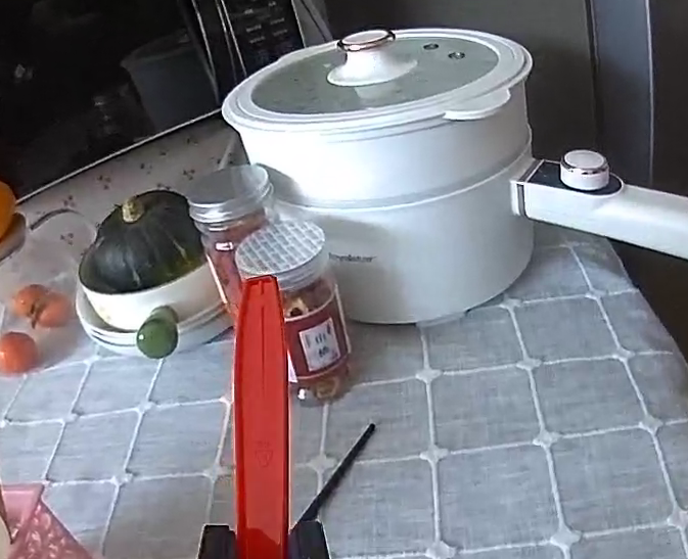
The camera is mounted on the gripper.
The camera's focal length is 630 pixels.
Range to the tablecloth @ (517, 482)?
Estimated at 35.2 centimetres.
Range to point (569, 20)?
Estimated at 54.5 centimetres.
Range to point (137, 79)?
Estimated at 60.4 centimetres.
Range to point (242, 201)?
Estimated at 40.6 centimetres.
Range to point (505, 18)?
Estimated at 62.2 centimetres.
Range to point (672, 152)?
Estimated at 53.9 centimetres.
